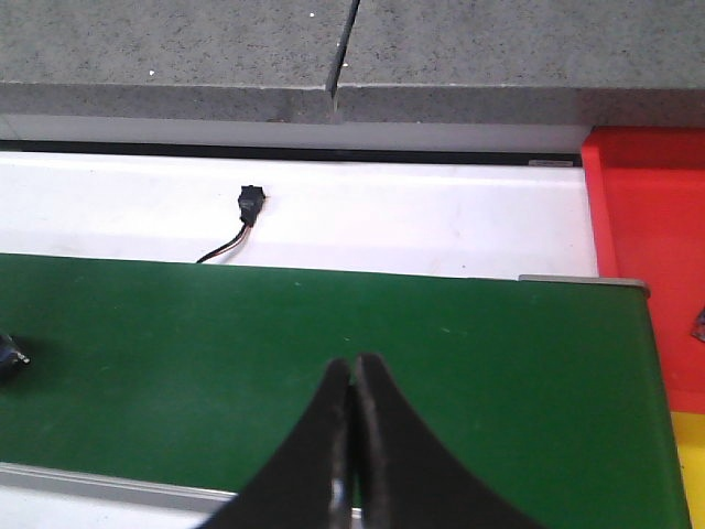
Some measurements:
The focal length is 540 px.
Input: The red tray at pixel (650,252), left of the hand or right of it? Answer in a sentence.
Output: With the gripper as reference, the red tray at pixel (650,252) sits to the right.
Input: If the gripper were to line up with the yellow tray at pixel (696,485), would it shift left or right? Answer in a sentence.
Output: In the photo, the yellow tray at pixel (696,485) is found to the right of the gripper.
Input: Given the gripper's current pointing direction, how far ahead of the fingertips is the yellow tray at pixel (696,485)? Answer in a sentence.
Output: In the gripper's forward direction, the gap from the tips to the yellow tray at pixel (696,485) measures 16.8 cm.
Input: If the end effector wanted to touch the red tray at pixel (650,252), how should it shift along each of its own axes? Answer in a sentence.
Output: In the end effector's frame, the offset from the fingertips to the red tray at pixel (650,252) is 23.5 cm to the right, 8.3 cm down and 31.2 cm forward.
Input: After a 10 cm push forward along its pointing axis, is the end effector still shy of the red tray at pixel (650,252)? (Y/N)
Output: Y
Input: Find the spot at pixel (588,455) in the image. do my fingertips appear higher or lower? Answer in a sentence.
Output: In the image, the fingertips appear higher than the spot at pixel (588,455).
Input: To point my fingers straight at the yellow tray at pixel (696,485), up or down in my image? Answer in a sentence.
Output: Going by the hand-eye camera, the hand must shift toward the yellow tray at pixel (696,485) down.
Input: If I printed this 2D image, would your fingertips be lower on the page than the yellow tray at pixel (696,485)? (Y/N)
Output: N.
